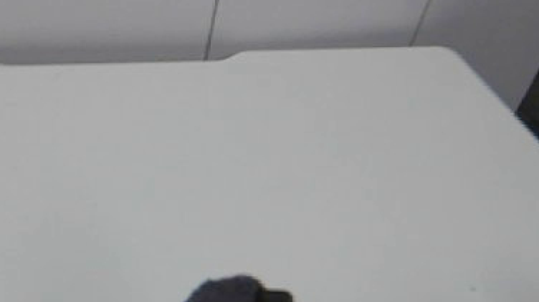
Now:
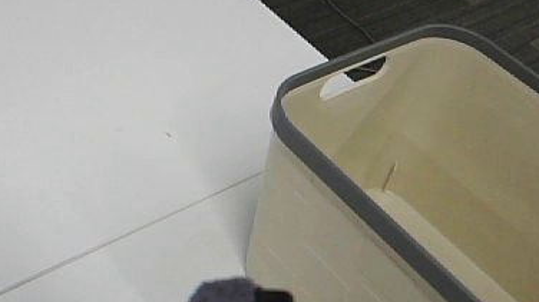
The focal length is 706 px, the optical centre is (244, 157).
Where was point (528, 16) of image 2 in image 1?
out of view
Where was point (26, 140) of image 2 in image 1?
[346, 263]
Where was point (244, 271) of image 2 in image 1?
out of view
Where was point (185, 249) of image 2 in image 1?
out of view
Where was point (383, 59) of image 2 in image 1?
out of view
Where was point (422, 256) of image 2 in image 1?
out of view
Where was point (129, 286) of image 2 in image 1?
out of view
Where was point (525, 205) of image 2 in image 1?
out of view
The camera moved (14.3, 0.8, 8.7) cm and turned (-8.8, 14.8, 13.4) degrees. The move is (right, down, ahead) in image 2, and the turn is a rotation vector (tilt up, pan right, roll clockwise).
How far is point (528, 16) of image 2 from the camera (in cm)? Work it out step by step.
Match in image 1: out of view, so can't triangulate
Depth ≈ 263.7 cm
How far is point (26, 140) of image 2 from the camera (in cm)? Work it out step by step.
Match in image 1: (346, 263)
Lens distortion: small
With the camera's turn undone = (346, 263) rotated by (8.8, -14.8, -13.4) degrees = (173, 149)
Shift in x = 173 − 26 = 147 px
Pixels from centre = 173 − 244 = -71 px
Depth = (focal length × move right − pixels from centre × move ahead) ÷ shift = (706 × 14.3 − (-71) × 8.7) ÷ 147 = (10095.8 − (-617.7)) ÷ 147 = 10713.5 ÷ 147 = 72.9 cm
